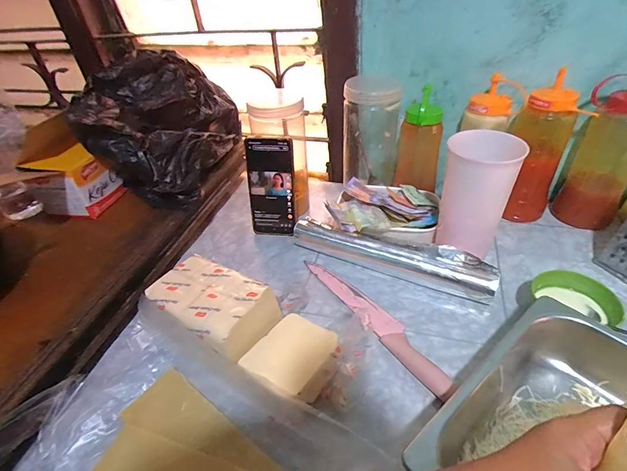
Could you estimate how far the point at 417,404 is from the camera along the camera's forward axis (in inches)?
15.10

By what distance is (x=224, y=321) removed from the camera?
1.271 ft

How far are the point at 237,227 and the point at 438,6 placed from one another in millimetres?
478

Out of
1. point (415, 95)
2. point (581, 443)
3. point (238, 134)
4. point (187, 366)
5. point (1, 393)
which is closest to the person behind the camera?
point (581, 443)

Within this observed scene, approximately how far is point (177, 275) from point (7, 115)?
84.3cm

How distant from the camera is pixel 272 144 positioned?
55.8 cm

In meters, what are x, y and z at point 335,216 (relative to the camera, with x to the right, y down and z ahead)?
(0.034, -0.029, 0.538)

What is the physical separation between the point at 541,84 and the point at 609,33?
0.092 meters

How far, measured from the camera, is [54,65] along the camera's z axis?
100.3cm

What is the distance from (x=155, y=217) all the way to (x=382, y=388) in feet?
1.377

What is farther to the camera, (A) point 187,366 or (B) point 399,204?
(B) point 399,204

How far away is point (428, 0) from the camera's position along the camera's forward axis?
51.1 cm

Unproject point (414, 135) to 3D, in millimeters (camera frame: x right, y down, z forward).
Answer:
(169, -168, 587)

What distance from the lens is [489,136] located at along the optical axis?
42.1cm

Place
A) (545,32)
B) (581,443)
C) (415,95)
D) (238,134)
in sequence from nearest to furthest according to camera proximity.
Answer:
(581,443), (545,32), (415,95), (238,134)

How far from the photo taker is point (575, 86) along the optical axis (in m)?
0.524

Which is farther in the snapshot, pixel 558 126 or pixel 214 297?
pixel 558 126

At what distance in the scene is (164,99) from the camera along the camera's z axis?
23.67 inches

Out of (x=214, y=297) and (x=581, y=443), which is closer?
(x=581, y=443)

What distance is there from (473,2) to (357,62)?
0.600ft

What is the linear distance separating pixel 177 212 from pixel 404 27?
454mm

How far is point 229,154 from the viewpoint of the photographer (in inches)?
27.17

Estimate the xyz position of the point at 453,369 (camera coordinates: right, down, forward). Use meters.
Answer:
(0.162, 0.155, 0.408)
